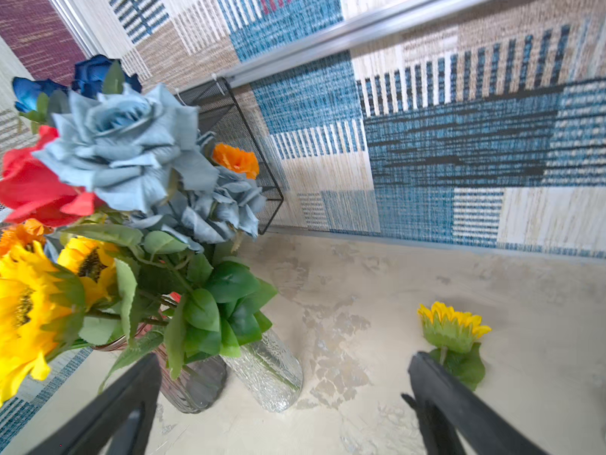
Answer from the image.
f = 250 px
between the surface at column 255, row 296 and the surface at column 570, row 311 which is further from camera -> surface at column 570, row 311
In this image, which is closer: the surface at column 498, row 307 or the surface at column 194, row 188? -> surface at column 194, row 188
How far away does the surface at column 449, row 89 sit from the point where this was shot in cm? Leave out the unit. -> 40.1
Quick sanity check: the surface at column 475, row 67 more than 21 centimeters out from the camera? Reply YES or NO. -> YES
